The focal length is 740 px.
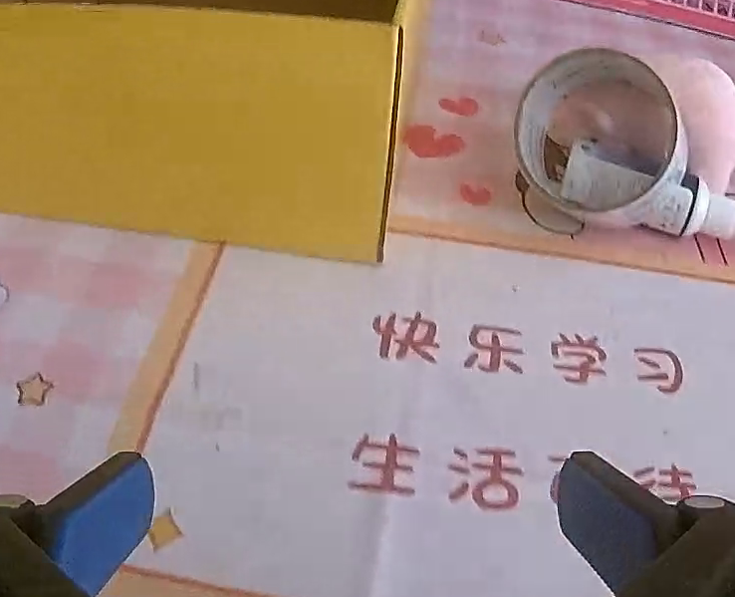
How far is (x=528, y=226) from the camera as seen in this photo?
1.223ft

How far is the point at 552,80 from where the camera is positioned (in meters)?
0.36

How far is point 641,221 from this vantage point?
14.72 inches

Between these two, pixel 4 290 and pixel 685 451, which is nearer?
pixel 685 451

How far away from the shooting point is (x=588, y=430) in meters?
0.29

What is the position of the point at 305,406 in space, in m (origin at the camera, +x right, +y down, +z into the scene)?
(-0.024, 0.042, 0.287)

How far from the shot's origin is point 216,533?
24.5 centimetres

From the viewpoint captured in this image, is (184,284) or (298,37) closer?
(298,37)

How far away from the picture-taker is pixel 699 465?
0.28 metres

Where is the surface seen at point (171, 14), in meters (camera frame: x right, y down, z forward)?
(-0.074, -0.108, 0.262)

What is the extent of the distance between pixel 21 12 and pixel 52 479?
0.19m

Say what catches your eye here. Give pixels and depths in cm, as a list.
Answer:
- small bottle [686, 205]: 35.4 cm
- pink mat [576, 421]: 29.0 cm
- tape roll [597, 150]: 37.2 cm

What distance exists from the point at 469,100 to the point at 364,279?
181 mm

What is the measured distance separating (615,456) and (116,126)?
25.0 cm

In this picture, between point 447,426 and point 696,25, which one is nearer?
point 447,426

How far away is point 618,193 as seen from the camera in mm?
362

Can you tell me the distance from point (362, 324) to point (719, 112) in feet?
0.73

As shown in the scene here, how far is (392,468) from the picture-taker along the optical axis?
0.27 m
